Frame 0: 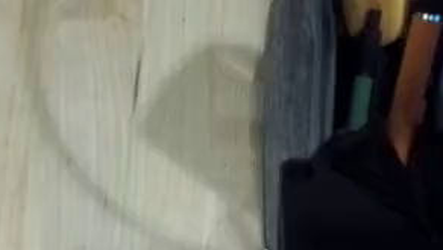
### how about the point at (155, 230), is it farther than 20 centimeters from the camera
Yes

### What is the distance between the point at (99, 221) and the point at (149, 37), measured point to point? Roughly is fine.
11 centimeters

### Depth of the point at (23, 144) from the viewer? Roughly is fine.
32 centimeters

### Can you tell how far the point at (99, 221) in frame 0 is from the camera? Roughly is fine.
33 centimeters

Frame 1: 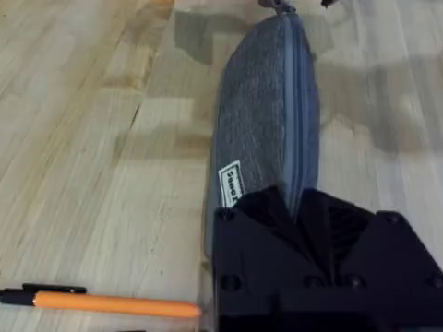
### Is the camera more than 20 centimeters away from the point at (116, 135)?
Yes

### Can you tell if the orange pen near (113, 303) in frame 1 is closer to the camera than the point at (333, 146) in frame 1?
Yes

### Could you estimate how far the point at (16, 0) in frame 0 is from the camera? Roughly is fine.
31 centimeters

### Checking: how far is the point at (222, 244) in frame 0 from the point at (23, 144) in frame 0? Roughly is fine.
13 centimeters

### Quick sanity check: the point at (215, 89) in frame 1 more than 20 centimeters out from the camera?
Yes

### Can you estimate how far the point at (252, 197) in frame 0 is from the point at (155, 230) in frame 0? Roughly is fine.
6 centimeters

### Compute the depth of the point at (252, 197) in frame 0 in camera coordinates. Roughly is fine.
32 centimeters

